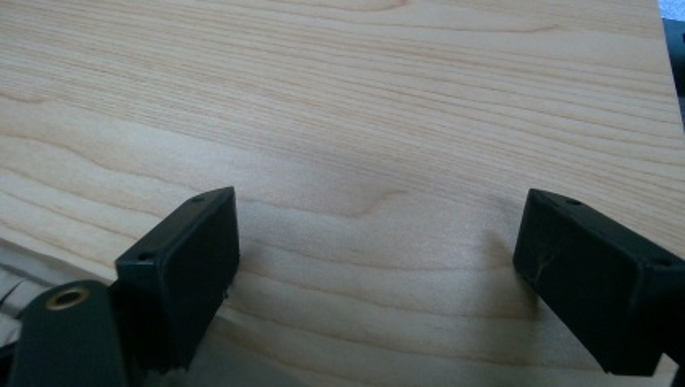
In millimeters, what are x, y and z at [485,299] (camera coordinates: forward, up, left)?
(94, -29, -38)

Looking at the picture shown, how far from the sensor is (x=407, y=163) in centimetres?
11.4

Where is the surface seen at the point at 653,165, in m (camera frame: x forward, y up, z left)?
(0.113, 0.009, -0.101)

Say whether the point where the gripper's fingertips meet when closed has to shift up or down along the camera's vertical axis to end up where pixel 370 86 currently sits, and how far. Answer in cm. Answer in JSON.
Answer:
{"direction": "up", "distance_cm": 4.6}

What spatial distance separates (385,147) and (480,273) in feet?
0.160

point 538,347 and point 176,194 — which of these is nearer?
point 538,347

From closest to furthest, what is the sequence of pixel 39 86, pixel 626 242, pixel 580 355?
pixel 626 242
pixel 580 355
pixel 39 86

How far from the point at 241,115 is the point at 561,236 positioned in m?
0.103

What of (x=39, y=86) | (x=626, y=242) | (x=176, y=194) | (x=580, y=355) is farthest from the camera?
(x=39, y=86)

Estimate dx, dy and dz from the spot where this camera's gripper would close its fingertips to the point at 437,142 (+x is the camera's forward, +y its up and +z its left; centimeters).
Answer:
(0.6, 2.4, -2.3)

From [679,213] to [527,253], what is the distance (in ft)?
0.198

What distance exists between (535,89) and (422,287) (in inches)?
3.44

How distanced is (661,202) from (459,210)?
0.204 feet

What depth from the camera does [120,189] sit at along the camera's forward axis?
111mm

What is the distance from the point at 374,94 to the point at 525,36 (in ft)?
0.231

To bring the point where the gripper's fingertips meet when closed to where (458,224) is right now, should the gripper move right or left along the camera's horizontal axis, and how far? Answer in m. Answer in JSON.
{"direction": "right", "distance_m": 0.026}

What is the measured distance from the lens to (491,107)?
0.409 ft

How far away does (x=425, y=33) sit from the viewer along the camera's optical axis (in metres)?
0.143

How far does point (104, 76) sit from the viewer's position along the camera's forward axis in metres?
0.134

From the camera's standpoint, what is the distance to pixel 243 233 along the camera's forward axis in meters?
0.104

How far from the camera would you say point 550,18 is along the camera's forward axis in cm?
14.7

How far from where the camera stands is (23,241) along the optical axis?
0.339ft

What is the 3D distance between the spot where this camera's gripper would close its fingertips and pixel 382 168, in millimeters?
15

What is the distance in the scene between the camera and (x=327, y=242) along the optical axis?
0.102 meters

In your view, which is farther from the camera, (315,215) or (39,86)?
(39,86)

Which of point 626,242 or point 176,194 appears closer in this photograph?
point 626,242

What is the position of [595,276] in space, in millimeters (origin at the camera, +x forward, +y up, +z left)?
(64, -15, -47)
